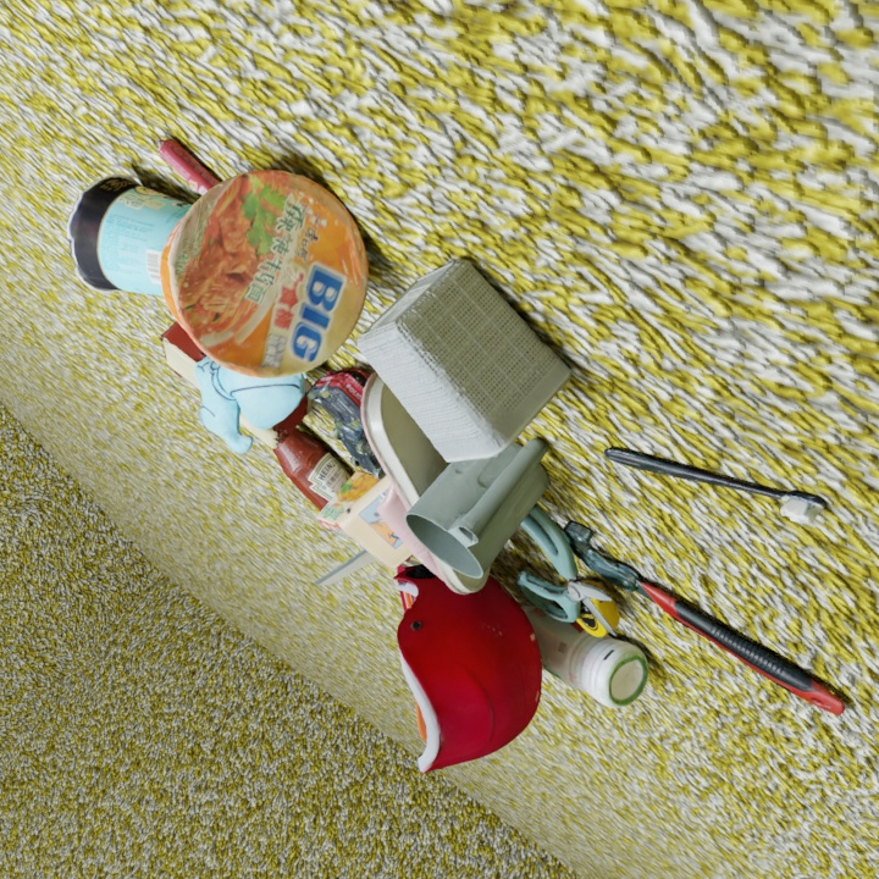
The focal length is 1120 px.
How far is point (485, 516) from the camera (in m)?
0.90
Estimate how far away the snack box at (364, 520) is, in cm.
125.1
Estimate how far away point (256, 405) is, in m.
1.10
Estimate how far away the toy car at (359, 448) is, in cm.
117.6
